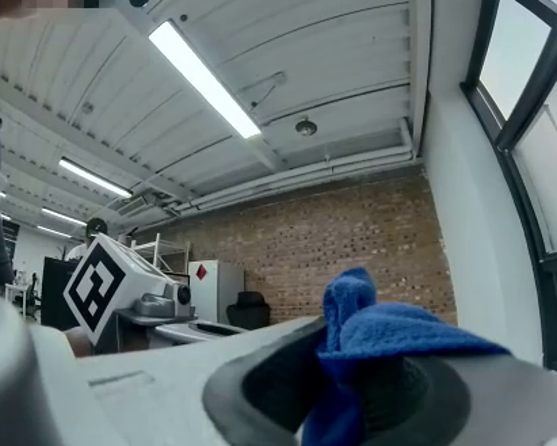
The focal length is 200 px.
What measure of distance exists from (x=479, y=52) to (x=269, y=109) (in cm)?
198.4

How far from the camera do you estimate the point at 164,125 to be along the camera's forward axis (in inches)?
90.15

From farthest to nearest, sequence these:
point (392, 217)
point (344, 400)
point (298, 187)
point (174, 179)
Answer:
point (174, 179), point (298, 187), point (392, 217), point (344, 400)

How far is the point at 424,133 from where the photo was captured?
180.2 centimetres

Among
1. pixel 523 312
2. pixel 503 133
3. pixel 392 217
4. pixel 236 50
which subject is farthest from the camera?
pixel 392 217

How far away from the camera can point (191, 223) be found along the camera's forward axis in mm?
3911

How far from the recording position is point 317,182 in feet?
9.017

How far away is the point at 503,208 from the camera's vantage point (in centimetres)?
75.7

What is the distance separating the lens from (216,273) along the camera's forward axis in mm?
2478

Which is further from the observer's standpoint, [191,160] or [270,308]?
[191,160]

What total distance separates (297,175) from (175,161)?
1.844 metres

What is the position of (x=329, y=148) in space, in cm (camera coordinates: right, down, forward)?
(64.8, -100.1, 256.4)

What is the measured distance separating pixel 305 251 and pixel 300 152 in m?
1.333

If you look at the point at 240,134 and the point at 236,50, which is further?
the point at 240,134

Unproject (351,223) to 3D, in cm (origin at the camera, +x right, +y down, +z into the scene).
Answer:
(89.1, 0.3, 240.5)

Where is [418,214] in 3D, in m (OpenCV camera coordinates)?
(1.605, -0.090, 2.000)

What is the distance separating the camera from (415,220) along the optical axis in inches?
78.86

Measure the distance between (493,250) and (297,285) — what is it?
7.066 ft

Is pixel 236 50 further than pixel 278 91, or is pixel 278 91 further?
pixel 278 91

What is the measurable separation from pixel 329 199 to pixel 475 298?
2010mm

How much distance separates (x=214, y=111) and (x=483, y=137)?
7.041 ft

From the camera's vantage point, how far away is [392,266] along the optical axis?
202.3cm

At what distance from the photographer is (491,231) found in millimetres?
783
